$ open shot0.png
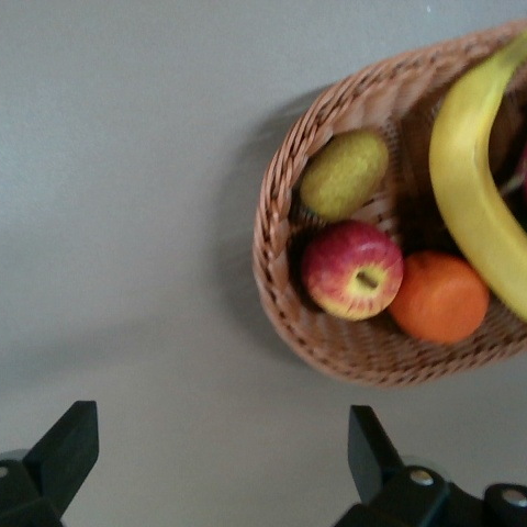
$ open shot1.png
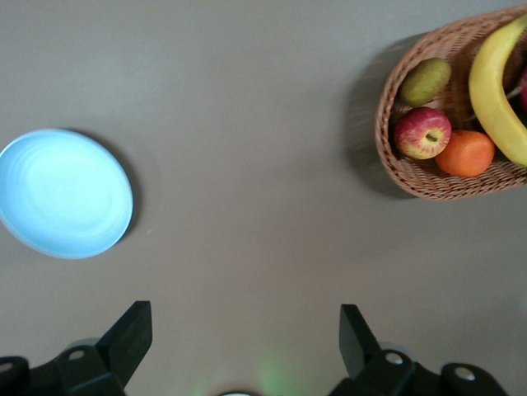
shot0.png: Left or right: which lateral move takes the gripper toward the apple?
right
